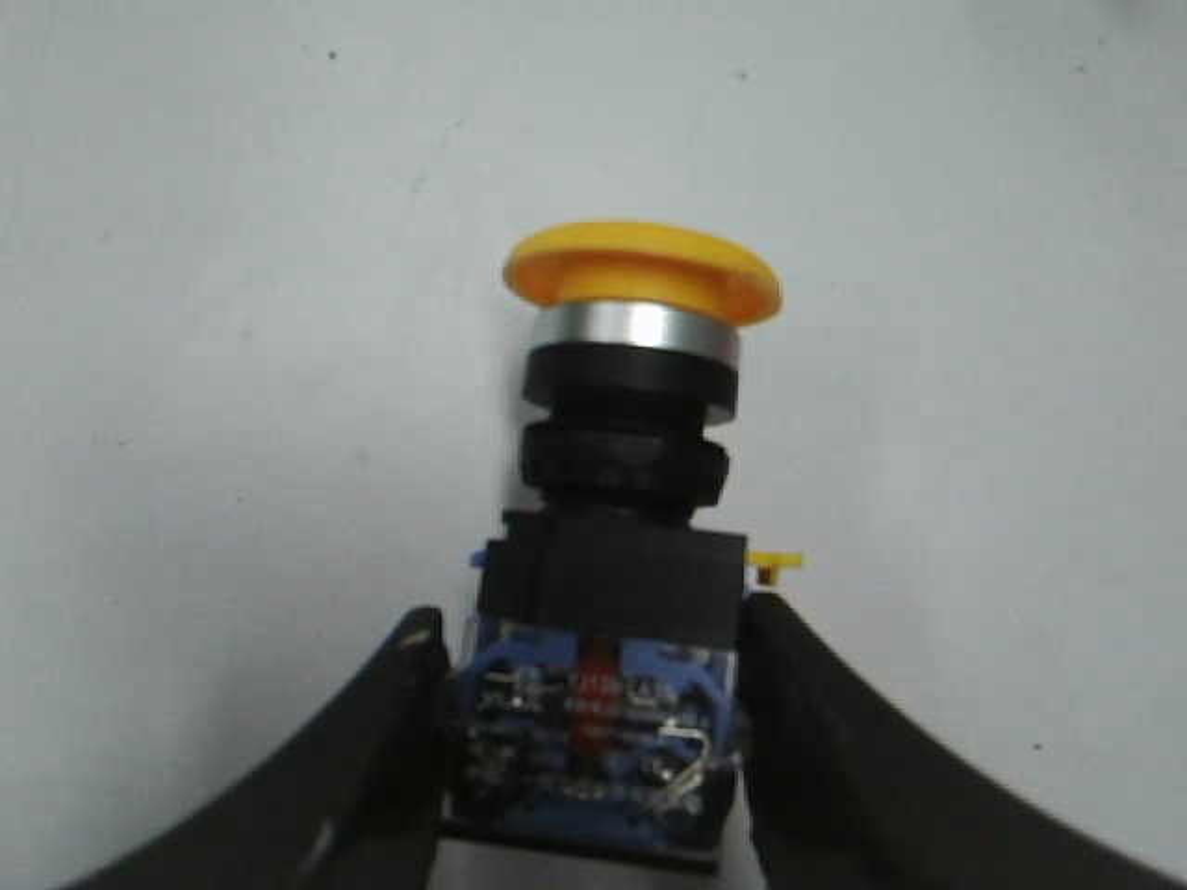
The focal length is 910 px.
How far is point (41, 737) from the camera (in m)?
0.140
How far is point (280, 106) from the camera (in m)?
0.153
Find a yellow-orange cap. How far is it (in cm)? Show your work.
Pixel: (690, 269)
Opposite edges: (510, 256), (777, 282)
Span in the image = √((777 − 510)² + (282 − 256)²) = 268 px
Actual span ≈ 3.4 cm
Depth = focal length × actual span / span in the image = 910 × 3.4 / 268 = 11.5 cm
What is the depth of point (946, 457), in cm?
17.5
